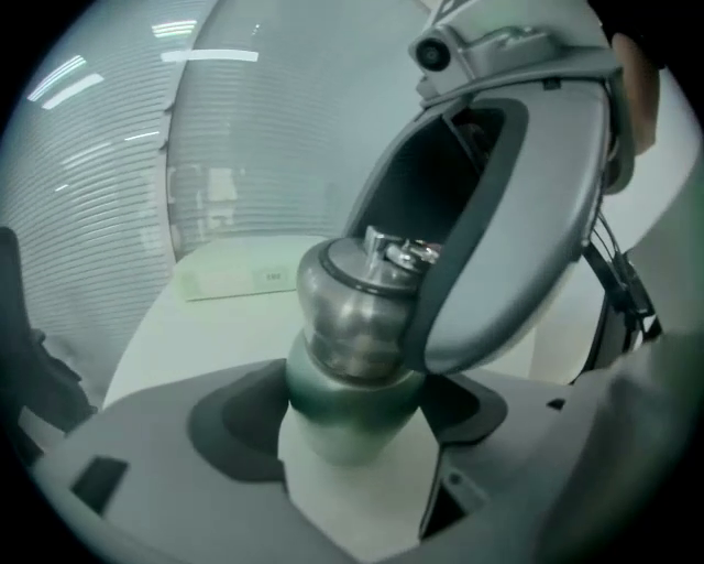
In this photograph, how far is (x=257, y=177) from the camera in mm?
375

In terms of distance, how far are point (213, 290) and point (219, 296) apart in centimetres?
1.5

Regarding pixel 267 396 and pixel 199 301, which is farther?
pixel 199 301

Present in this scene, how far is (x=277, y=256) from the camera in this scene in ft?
0.913

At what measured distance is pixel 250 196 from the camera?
1.271 feet

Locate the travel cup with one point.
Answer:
(349, 381)

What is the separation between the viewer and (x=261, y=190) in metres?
0.395

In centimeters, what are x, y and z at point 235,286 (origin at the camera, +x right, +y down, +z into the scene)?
(-19.2, 1.0, 23.7)

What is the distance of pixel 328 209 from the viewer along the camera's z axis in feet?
1.730

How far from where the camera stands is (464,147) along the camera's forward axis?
0.080 meters

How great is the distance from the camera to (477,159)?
0.277 ft

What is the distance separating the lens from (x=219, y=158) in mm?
298

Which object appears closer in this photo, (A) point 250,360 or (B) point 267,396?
(B) point 267,396

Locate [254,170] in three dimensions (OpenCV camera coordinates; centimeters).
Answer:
(-26.8, -30.1, 36.2)

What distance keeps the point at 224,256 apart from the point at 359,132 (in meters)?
0.555

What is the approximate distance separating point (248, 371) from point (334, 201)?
557 mm

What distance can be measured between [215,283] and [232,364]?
0.147 metres

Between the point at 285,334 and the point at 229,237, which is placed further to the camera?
the point at 229,237
